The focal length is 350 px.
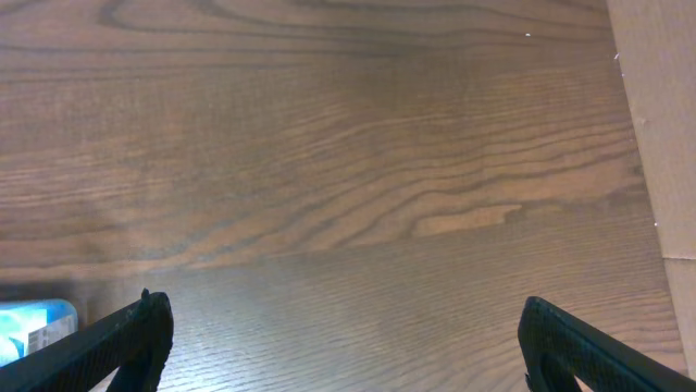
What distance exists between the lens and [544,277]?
0.36 meters

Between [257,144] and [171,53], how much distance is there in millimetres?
126

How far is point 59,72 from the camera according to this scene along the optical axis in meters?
0.34

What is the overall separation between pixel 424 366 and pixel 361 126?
9.63 inches

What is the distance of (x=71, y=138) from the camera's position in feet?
1.09

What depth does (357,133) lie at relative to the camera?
361 millimetres

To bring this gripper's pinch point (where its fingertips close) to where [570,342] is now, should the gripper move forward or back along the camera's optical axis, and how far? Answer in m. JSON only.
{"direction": "back", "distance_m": 0.020}

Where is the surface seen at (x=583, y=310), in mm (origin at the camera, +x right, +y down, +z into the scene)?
(248, 121, 363)

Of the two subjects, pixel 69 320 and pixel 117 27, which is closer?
pixel 69 320

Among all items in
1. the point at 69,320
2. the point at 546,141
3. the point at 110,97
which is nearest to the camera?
the point at 69,320

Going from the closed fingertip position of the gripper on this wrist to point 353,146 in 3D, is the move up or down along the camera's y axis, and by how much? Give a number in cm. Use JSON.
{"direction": "up", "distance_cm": 8.4}

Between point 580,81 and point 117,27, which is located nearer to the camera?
point 117,27

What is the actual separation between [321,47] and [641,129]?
14.29 inches

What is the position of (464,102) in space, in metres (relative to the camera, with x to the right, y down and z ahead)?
(0.128, -0.098, 0.376)

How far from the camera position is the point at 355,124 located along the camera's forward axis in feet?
1.19

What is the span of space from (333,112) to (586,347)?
0.32m

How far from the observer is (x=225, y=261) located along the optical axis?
0.34 meters

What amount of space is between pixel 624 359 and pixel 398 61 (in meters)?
0.35

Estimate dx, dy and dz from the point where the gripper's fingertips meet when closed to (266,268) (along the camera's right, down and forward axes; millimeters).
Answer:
(-74, 36, 243)

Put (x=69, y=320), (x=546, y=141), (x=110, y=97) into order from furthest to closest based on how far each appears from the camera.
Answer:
(x=546, y=141)
(x=110, y=97)
(x=69, y=320)

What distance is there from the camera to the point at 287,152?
0.35 m

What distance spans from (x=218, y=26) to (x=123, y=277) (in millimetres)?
261

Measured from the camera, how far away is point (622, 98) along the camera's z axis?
39.6 centimetres

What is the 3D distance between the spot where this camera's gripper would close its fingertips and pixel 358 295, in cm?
25.6

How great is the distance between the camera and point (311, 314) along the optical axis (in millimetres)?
337

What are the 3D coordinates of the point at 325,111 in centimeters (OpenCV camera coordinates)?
(-2.0, -8.4, 36.0)

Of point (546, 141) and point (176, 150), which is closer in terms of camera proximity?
point (176, 150)
